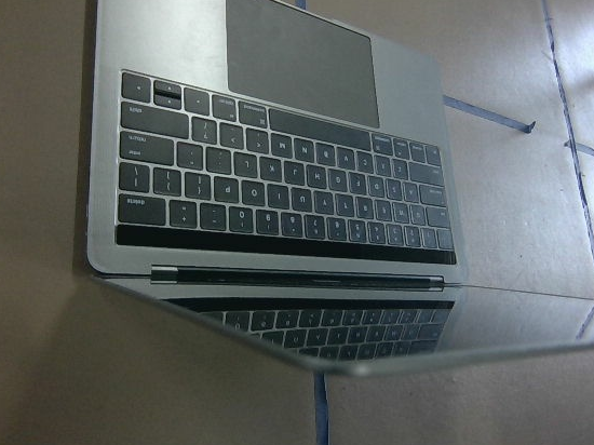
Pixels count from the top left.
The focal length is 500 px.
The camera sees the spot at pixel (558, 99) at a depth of 62.0 cm.
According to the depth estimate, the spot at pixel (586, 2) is 74.9 cm from the camera.
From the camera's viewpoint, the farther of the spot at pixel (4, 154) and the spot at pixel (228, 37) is the spot at pixel (228, 37).
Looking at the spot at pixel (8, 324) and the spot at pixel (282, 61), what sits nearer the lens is the spot at pixel (8, 324).
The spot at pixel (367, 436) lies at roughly 34.1 cm from the camera.
